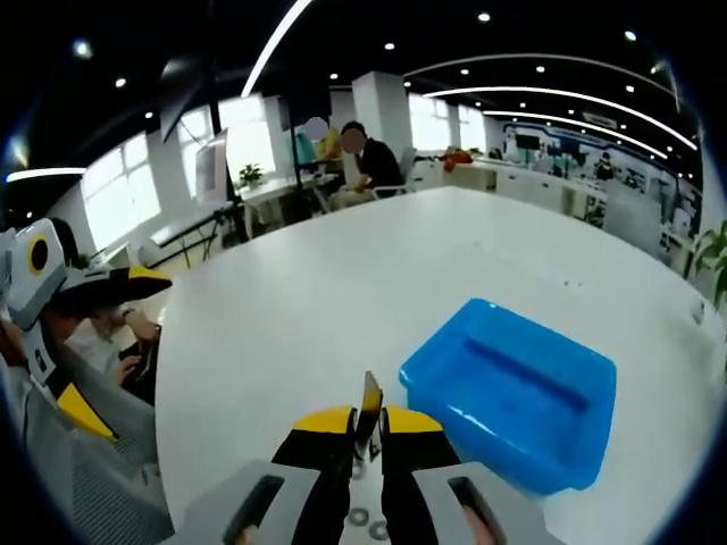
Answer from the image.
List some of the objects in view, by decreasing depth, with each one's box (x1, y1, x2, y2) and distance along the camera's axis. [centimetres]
computer monitor: [516, 134, 540, 150], 351.5 cm
green potted plant: [236, 164, 264, 188], 253.0 cm
white desk: [237, 174, 335, 240], 187.4 cm
office chair: [373, 148, 417, 200], 182.1 cm
computer monitor: [195, 129, 228, 204], 59.0 cm

